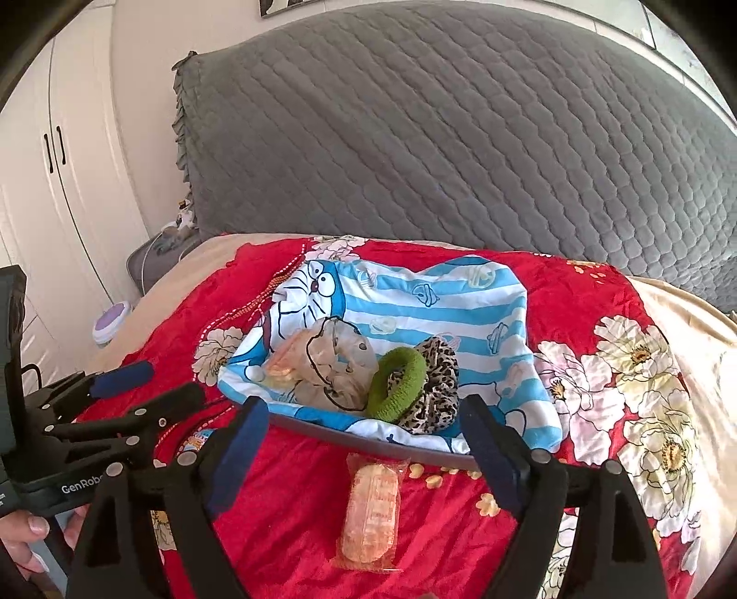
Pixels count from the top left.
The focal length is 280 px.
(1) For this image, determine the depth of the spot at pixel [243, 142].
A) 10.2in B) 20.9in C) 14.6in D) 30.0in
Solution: B)
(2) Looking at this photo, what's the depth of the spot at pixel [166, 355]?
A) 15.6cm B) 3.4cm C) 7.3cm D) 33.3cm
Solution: D)
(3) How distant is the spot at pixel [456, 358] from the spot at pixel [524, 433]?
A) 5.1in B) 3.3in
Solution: A)
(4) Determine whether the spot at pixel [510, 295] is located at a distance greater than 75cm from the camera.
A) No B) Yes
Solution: A)
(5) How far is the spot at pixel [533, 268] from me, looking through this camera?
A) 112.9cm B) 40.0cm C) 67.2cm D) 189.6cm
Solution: B)
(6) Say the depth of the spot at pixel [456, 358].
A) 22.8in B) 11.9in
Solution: B)
